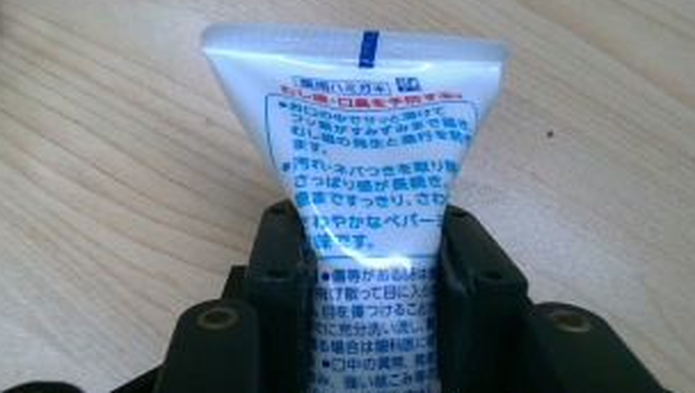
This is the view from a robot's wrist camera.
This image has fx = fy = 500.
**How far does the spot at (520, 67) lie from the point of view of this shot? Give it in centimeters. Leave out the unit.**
14.8

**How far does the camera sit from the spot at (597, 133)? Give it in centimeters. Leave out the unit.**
14.6

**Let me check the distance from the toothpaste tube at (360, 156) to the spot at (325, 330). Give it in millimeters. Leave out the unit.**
30

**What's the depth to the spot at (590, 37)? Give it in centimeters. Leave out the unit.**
15.2

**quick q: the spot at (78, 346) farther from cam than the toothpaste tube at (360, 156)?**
yes

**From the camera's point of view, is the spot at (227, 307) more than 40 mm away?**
yes

